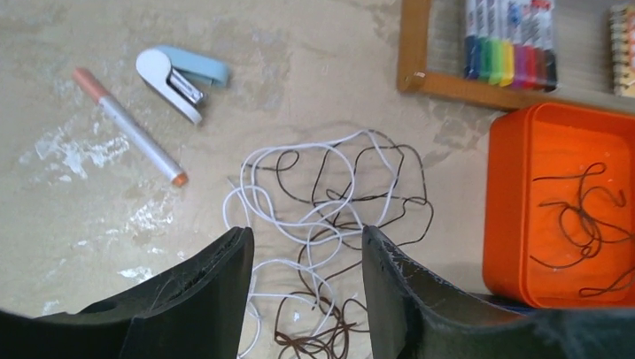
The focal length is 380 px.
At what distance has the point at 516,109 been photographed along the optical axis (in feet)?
1.222

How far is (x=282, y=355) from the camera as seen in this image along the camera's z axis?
330 mm

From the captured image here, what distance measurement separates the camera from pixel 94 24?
0.318 meters

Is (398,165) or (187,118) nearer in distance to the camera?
(187,118)

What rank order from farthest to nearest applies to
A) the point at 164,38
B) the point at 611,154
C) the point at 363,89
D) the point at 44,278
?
the point at 611,154 → the point at 363,89 → the point at 164,38 → the point at 44,278

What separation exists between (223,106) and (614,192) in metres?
0.429

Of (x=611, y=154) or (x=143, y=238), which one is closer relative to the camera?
(x=143, y=238)

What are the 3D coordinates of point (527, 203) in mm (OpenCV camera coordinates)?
(185, 21, 330)

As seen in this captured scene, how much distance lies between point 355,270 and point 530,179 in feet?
0.579

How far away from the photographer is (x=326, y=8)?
36.1 cm

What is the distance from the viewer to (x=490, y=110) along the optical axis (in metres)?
0.390

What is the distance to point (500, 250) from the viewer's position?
352 mm

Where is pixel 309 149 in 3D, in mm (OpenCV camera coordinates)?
(-7, -27, 348)

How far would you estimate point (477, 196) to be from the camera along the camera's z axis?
0.380 m

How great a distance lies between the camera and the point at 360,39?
0.366 metres

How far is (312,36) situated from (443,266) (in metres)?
0.254

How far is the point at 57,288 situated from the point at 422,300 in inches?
12.61

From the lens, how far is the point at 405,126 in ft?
1.212

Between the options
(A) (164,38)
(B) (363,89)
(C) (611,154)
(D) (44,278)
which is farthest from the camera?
(C) (611,154)

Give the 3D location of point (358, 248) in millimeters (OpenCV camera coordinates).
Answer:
(37, 62, 342)

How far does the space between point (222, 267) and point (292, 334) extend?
0.257m

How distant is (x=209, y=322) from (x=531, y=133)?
335 millimetres

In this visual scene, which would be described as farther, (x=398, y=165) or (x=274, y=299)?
(x=398, y=165)
